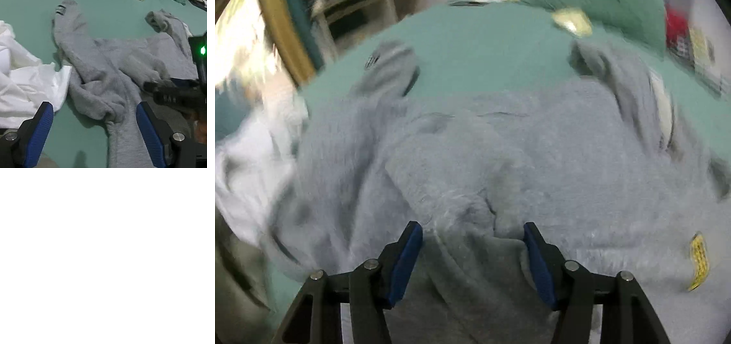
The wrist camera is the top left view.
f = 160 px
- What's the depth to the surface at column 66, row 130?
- 221 millimeters
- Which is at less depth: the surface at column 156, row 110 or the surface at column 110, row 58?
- the surface at column 156, row 110
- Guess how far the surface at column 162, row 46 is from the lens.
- 392 millimeters
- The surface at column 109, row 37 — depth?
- 390 millimeters
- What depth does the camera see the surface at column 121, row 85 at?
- 257 millimeters
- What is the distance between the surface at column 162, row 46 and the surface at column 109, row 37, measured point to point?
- 138 millimeters
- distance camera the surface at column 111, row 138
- 225 millimeters
